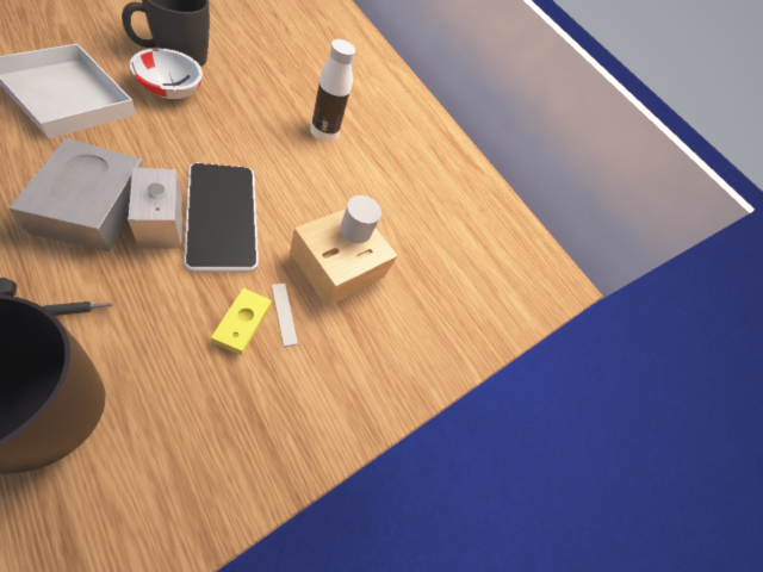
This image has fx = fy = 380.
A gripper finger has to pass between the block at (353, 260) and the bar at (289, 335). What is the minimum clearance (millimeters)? 27mm.
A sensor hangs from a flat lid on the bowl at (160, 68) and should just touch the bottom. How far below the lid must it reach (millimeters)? 31mm.
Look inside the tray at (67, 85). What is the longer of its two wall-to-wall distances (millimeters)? 114mm.
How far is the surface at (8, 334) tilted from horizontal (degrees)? 86 degrees.
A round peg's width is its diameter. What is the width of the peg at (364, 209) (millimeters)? 39mm.
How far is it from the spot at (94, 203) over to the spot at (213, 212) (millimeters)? 112mm.
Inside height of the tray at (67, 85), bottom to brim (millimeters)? 20mm.
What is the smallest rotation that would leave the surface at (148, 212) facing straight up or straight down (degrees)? 0 degrees.
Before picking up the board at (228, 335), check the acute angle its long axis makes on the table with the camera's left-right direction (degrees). 72 degrees.
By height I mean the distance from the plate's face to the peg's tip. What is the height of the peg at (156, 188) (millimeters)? 7mm.
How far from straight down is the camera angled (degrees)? 35 degrees.
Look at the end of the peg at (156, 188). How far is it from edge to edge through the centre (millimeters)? 16mm.
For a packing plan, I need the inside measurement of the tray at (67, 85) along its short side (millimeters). 97mm.
